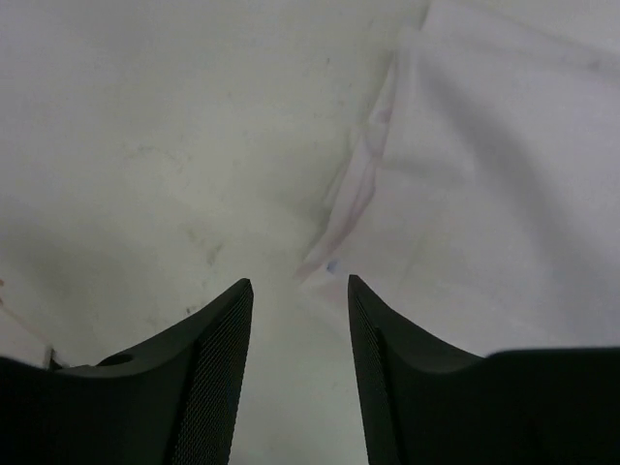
Left or right: which way must the jaws travel to line up with the white T-shirt seen at (484, 185)?
Right.
The white T-shirt seen at (484, 185): still ahead of the fingertips after they advance 3 centimetres in the direction they face?
Yep.
